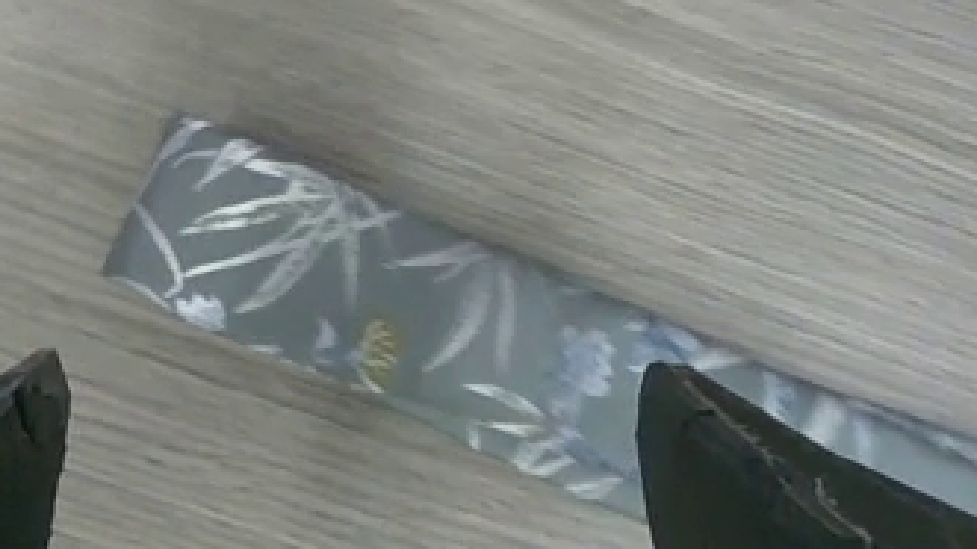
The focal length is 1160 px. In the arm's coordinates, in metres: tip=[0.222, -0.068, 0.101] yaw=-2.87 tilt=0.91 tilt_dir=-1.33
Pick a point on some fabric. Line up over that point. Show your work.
Fabric: at (441, 337)
Spot straight below the gripper: (352, 359)
Offset right in the picture ≈ 0.017 m
Offset up in the picture ≈ 0.004 m
Picture right, in the arm's axes = (cos(yaw), sin(yaw)) = (cos(-2.87), sin(-2.87)) = (-0.963, -0.268)
Picture up, in the arm's axes = (-sin(yaw), cos(yaw)) = (0.268, -0.963)
Move = offset right × picture right + offset up × picture up = 0.017 × (-0.963, -0.268) + 0.004 × (0.268, -0.963) = (-0.015, -0.008) m
Goal = tip + move = (0.222, -0.068) + (-0.015, -0.008) = (0.207, -0.076) m
Distance to move = √((-0.015)² + (-0.008)²) = 0.017 m
Lined up to begin with (within 0.02 m)? 0.017 < 0.02, so yes
